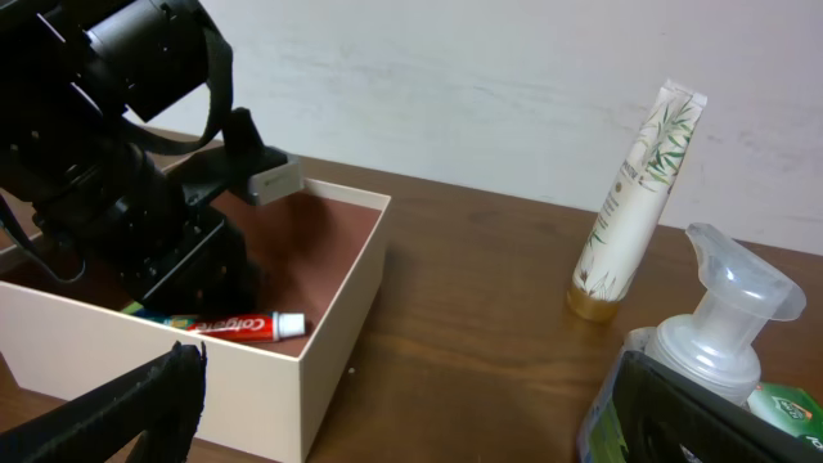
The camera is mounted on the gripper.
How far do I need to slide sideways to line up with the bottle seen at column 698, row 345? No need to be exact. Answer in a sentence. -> The off-center distance of the bottle seen at column 698, row 345 from the gripper centerline is 5 in right.
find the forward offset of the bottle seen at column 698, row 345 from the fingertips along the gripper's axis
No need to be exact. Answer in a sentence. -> In the pointing direction, the distance still to close between the jaws and the bottle seen at column 698, row 345 is 3 in.
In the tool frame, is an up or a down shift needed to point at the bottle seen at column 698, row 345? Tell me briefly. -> You'd move down.
